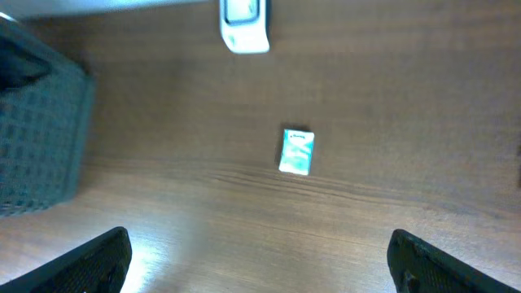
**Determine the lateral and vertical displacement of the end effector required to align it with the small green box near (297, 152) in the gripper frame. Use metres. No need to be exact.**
The sideways and vertical offset from the gripper's axis to the small green box near (297, 152) is 0.07 metres to the right and 0.13 metres down.

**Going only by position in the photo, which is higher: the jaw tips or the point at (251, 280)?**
The jaw tips are higher in the photo.

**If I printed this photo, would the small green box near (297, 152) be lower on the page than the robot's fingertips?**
No.

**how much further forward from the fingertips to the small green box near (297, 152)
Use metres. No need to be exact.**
The small green box near (297, 152) is 0.35 metres ahead.

